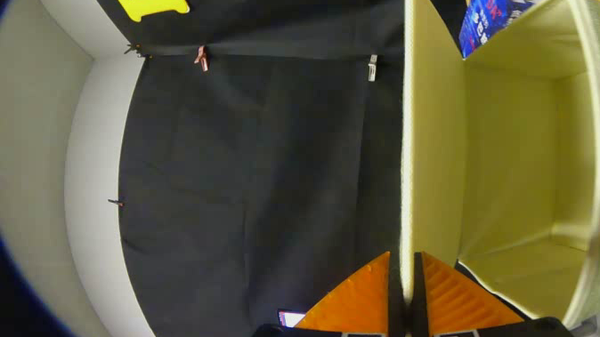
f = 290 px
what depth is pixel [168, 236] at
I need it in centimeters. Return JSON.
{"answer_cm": 112.3}
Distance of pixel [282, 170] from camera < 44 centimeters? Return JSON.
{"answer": false}
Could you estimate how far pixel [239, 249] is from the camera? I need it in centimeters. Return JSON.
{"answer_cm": 104.8}
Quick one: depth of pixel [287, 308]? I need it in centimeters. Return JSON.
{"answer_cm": 99.0}
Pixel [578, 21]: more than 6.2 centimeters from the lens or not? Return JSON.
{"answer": true}
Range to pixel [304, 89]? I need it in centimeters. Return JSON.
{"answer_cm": 104.8}
